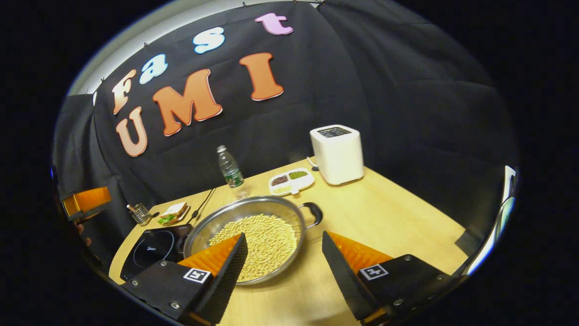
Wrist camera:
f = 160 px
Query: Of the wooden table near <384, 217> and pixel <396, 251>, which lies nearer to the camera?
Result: Going with pixel <396, 251>.
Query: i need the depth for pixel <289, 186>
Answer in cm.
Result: I'd estimate 52 cm.
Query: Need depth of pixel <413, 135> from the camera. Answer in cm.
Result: 54 cm or so.
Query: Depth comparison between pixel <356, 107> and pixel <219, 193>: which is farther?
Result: Pixel <356, 107> is the more distant one.
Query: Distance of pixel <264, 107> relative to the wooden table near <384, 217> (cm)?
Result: Roughly 70 cm.
